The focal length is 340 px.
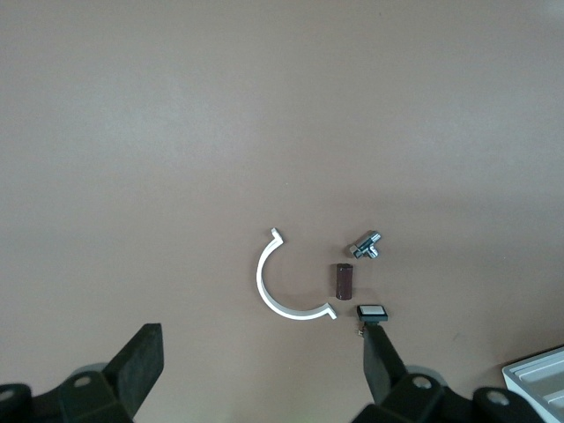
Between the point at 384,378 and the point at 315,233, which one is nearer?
the point at 384,378

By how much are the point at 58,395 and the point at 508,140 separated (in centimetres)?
70.1

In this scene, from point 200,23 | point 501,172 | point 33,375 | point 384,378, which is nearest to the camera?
point 384,378

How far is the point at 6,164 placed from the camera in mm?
596

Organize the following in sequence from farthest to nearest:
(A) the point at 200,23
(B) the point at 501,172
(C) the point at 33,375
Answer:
(C) the point at 33,375, (B) the point at 501,172, (A) the point at 200,23

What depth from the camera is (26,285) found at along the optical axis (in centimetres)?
63.3

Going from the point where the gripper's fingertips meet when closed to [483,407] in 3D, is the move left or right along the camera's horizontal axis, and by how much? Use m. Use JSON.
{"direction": "right", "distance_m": 0.065}

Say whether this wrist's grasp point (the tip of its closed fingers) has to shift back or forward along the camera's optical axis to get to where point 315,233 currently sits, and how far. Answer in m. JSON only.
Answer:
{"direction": "forward", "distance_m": 0.456}

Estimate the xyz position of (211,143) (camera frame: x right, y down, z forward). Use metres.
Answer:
(-0.126, -0.125, 0.593)

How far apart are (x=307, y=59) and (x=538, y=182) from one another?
1.532ft

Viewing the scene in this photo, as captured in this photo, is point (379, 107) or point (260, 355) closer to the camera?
point (379, 107)

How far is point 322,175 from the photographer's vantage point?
0.60 metres

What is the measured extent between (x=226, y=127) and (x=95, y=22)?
27.1cm

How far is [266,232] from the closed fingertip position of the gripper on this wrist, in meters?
0.46

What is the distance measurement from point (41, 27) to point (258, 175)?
0.43 meters

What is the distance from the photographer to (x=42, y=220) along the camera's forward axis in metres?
0.61

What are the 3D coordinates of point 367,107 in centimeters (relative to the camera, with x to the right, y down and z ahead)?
(14.3, -18.6, 58.5)

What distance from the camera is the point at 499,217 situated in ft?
2.02

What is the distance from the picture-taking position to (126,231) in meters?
0.62

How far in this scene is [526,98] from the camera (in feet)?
1.92

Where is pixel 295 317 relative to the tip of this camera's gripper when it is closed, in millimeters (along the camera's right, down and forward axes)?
(30, 127, 465)

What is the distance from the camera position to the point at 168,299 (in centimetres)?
63.9

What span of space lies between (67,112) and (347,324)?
630mm

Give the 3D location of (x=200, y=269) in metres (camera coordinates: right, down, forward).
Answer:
(-0.155, 0.100, 0.630)

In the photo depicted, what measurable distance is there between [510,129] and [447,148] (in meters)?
0.11

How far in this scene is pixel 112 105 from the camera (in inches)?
22.88

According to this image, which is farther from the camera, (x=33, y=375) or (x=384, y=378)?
(x=33, y=375)
